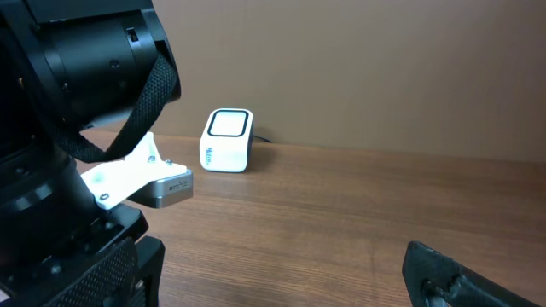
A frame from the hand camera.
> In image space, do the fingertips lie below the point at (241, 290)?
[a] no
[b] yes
a
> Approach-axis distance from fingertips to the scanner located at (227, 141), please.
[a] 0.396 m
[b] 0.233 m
a
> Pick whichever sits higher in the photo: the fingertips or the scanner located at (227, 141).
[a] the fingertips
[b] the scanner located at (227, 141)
b
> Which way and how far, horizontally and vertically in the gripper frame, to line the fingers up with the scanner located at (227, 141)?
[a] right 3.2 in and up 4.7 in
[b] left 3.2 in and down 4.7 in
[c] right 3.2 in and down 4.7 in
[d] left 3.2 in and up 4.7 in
b
